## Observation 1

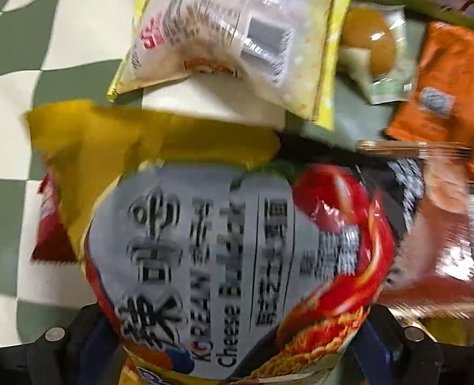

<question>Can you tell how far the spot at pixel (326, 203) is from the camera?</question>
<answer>6.7 centimetres</answer>
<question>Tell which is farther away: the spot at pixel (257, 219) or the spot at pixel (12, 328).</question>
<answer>the spot at pixel (12, 328)</answer>
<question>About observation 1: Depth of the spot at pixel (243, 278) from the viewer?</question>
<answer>6.5 centimetres</answer>
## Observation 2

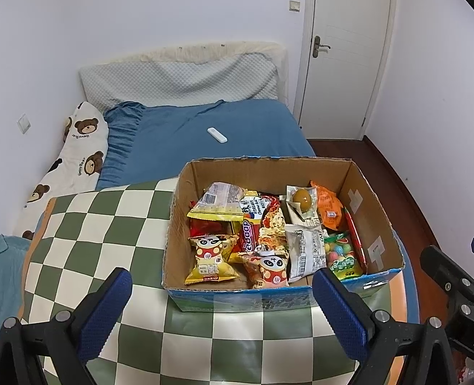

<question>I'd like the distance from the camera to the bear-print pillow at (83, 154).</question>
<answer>101.3 centimetres</answer>
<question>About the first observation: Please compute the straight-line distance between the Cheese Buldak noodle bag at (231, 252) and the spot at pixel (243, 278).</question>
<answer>0.7 centimetres</answer>
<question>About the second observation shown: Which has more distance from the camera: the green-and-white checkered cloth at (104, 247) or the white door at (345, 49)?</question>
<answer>the white door</answer>
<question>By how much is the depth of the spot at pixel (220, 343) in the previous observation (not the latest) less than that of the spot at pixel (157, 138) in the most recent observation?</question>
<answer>115.3 centimetres</answer>
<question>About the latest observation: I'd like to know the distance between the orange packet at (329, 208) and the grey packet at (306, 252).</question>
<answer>12.2 centimetres</answer>
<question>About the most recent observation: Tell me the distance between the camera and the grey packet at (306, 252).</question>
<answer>32.1 centimetres</answer>
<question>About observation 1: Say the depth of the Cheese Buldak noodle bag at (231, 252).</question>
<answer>6.5 centimetres</answer>
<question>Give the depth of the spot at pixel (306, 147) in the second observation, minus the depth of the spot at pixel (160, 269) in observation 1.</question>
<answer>112.4 centimetres</answer>
